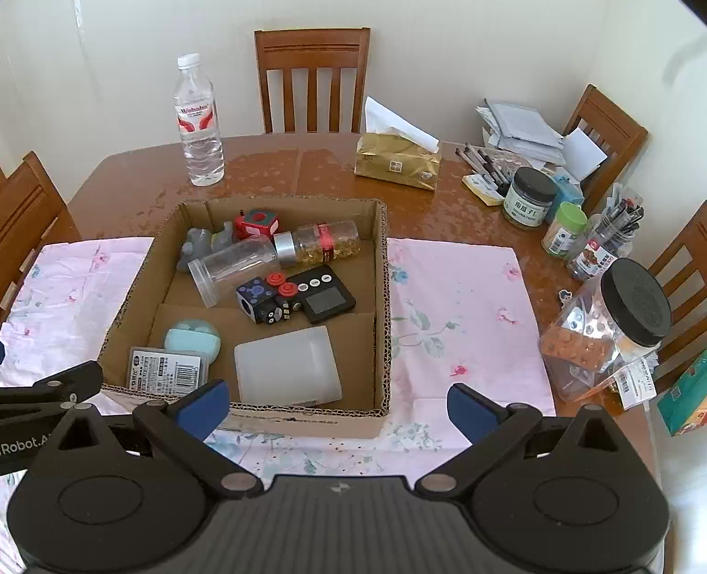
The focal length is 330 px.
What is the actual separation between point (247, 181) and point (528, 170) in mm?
440

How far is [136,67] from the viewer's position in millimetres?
892

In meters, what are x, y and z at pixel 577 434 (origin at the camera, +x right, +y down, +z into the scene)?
(0.056, 0.035, 0.064)

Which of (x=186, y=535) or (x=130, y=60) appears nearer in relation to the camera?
(x=186, y=535)

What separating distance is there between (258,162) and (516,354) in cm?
49.0

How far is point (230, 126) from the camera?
1.175m

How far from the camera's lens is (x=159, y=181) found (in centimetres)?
50.8

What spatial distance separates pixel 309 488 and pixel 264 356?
0.223 metres

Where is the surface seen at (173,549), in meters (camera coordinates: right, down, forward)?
(-0.026, 0.038, 0.033)

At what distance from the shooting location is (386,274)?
0.992ft

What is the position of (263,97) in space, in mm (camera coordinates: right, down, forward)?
(-307, -673, 1027)

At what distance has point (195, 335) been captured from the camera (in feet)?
0.954

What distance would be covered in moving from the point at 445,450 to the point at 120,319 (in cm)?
32.6

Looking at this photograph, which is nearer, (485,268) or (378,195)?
(485,268)

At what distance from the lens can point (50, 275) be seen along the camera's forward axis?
14.29 inches

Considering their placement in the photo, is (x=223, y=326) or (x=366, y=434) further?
(x=223, y=326)

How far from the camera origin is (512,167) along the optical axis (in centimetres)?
55.7

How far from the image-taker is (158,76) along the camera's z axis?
94.5cm

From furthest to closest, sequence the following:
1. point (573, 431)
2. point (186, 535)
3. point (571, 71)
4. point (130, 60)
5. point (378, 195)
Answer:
point (571, 71)
point (130, 60)
point (378, 195)
point (573, 431)
point (186, 535)

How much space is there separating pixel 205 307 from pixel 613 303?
402mm

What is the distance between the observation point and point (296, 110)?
1103 millimetres

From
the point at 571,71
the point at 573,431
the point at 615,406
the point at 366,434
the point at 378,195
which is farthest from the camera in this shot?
the point at 571,71

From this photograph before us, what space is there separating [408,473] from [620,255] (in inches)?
15.11
